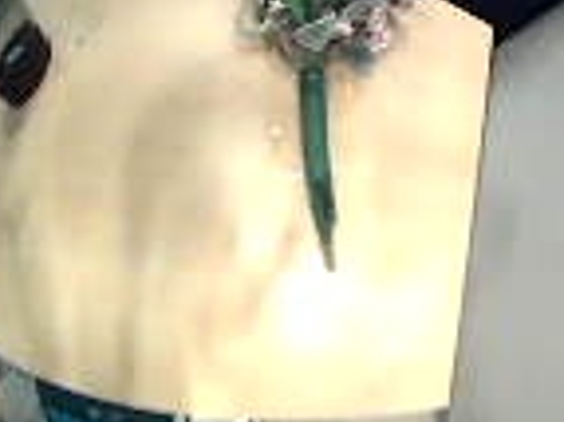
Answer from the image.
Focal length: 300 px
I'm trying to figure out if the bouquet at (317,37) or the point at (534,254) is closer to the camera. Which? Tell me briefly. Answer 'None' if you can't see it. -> It looks like the bouquet at (317,37) is nearer.
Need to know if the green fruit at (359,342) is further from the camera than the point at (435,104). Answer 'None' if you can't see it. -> None
